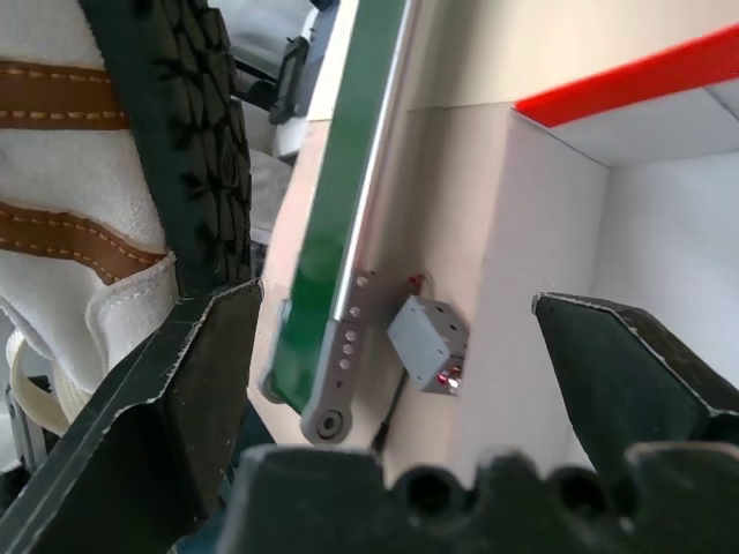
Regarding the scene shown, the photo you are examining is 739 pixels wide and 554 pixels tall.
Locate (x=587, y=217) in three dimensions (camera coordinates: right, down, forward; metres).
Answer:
(0.114, -0.028, 0.234)

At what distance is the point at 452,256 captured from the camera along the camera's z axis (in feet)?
1.102

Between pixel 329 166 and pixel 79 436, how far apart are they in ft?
1.145

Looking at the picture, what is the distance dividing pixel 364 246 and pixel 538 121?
0.153 metres

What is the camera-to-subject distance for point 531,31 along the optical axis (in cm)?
32.1

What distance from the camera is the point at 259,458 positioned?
0.048 m

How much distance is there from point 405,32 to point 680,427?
0.336 m

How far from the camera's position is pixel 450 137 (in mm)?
367

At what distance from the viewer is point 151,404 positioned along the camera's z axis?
0.058 m

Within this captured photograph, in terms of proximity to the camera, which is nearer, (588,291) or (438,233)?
(588,291)

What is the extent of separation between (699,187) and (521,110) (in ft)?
0.297

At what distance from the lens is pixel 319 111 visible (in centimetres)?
61.9

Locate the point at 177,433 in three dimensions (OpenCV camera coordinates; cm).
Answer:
(-2.5, 2.2, 6.1)

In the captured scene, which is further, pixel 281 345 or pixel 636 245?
pixel 281 345

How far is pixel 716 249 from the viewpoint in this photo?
0.196m

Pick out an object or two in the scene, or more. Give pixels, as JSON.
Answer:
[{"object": "black sole", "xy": [184, 137]}]

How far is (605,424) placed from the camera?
7.8 centimetres
